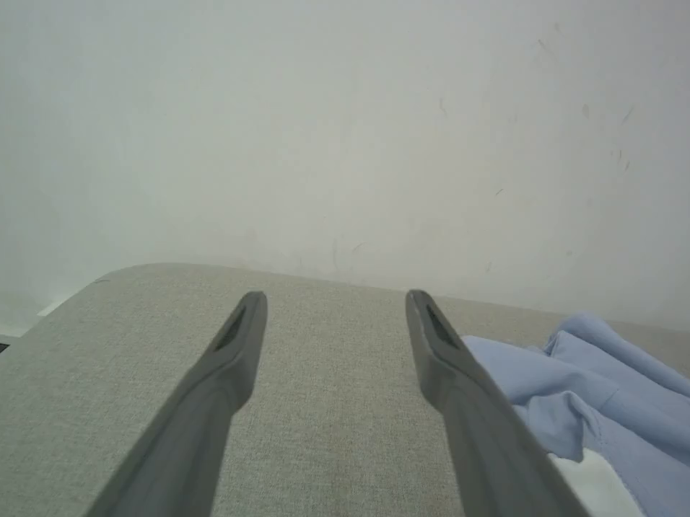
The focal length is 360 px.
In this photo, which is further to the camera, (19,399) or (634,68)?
(634,68)

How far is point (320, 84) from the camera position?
0.481 meters

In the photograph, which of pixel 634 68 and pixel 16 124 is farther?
pixel 16 124

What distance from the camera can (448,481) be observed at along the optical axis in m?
0.226

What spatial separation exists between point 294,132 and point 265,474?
1.418 feet

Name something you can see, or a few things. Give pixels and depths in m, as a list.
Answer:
- garment [618,402]: 0.215 m

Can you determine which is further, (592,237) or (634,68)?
(592,237)

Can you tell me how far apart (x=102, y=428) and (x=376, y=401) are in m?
0.190

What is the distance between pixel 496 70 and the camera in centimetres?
46.1

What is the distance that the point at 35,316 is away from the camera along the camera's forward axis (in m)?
0.710

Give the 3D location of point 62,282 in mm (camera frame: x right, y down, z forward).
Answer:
(-533, 45, 663)

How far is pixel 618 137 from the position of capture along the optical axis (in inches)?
19.43

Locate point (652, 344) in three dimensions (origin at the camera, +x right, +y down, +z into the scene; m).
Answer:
(0.371, 0.104, 0.416)

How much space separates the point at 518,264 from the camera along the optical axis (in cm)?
60.0

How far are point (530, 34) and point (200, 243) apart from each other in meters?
0.578

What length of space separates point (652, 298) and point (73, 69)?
1008mm

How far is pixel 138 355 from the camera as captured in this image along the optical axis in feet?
0.988

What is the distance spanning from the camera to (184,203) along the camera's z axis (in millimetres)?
575
